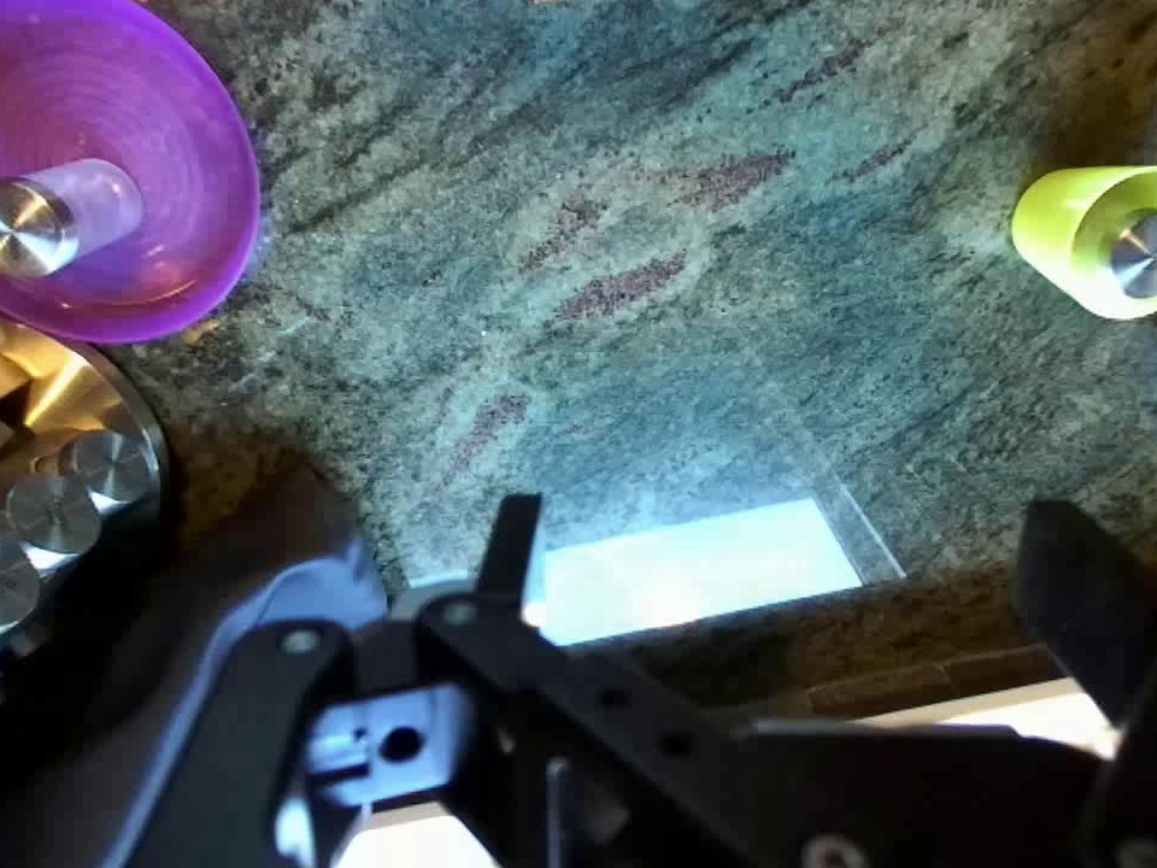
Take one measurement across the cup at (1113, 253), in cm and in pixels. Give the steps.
Physical size ≈ 7.7 cm
Edges: (1113, 166), (1113, 320)
Size in pixels = 320 - 166 = 154 px
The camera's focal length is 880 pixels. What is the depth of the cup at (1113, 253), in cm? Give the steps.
Distance = focal length × physical size / size in pixels = 880 × 7.7 / 154 = 44.0 cm
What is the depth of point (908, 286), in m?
0.536
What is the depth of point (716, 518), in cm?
59.3
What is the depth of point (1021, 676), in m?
0.634
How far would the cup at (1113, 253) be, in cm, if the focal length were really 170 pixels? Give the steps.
Distance = focal length × physical size / size in pixels = 170 × 7.7 / 154 = 8.5 cm
